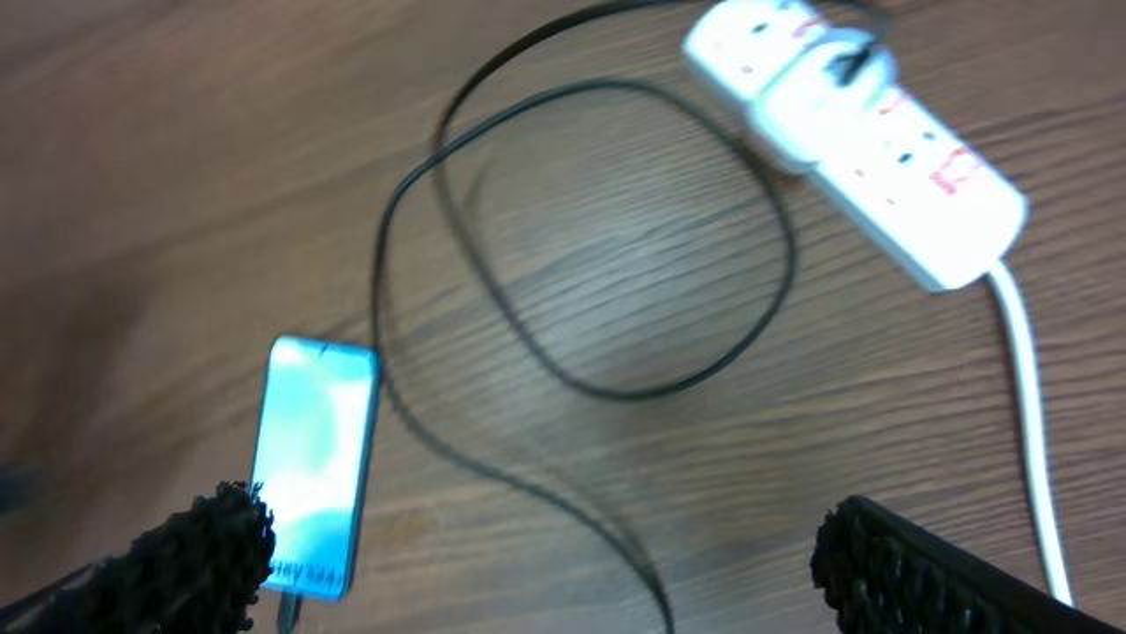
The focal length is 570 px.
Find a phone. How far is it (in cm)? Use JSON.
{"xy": [322, 375], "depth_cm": 36.2}
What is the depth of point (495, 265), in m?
0.360
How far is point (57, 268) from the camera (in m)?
0.402
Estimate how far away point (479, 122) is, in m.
0.367
